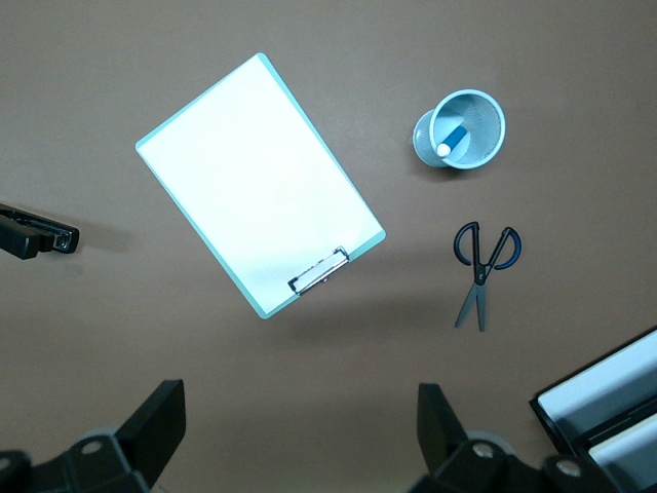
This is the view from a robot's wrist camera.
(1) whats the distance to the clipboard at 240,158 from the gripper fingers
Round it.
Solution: Something like 45 cm.
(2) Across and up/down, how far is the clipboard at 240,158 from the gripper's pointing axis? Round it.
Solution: To line the gripper up with the clipboard at 240,158 in its own frame, it should move 11 cm left and 14 cm up.
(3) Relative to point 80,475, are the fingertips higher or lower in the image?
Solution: The fingertips are higher in the image.
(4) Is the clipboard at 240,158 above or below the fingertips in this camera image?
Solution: The clipboard at 240,158 appears above the fingertips in the camera image.
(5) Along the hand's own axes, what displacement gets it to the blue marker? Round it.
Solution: 16 cm right, 16 cm up and 34 cm forward, gripper frame.
